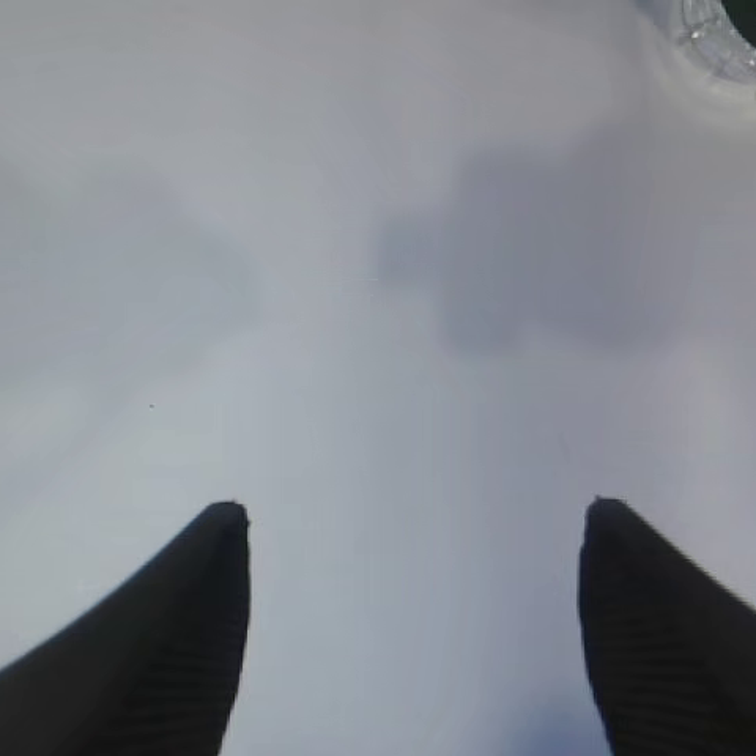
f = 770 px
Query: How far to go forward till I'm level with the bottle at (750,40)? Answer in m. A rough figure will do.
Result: 0.14 meters
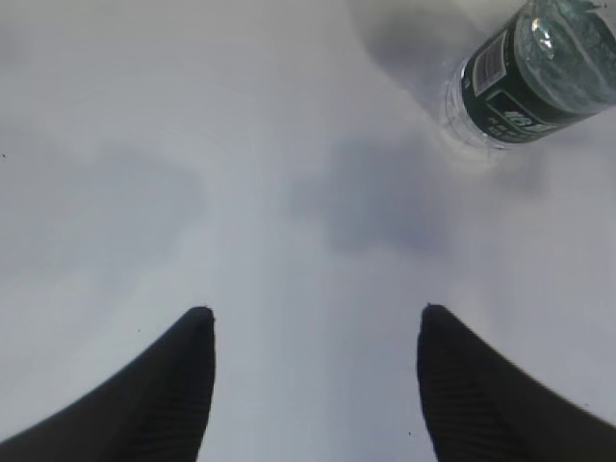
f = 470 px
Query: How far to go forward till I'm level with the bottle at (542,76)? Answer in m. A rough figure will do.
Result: 0.10 meters
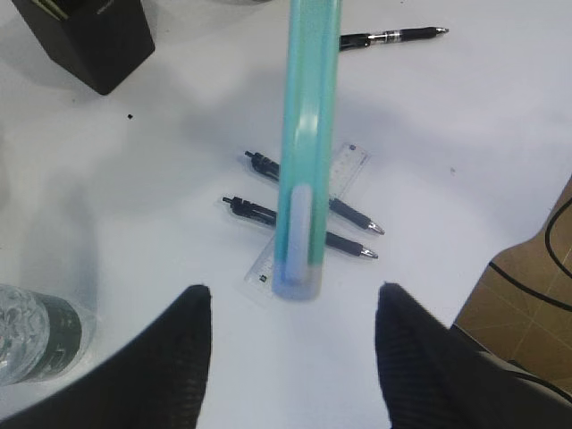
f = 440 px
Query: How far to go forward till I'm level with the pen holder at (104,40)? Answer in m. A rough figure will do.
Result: 0.30 meters
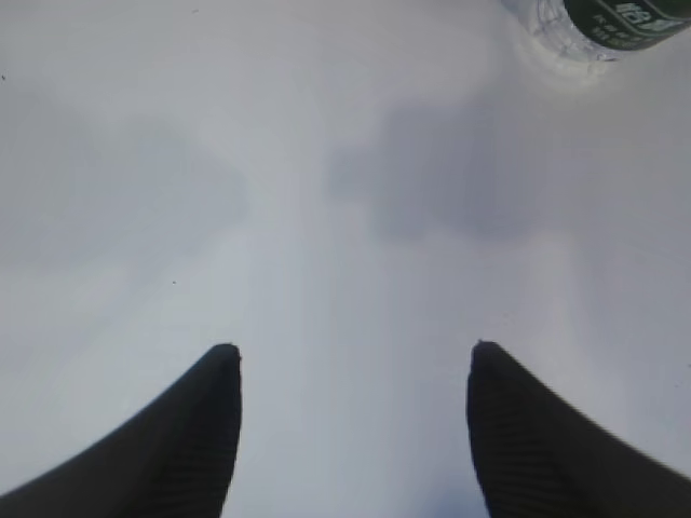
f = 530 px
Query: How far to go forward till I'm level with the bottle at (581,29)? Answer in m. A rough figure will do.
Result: 0.14 meters
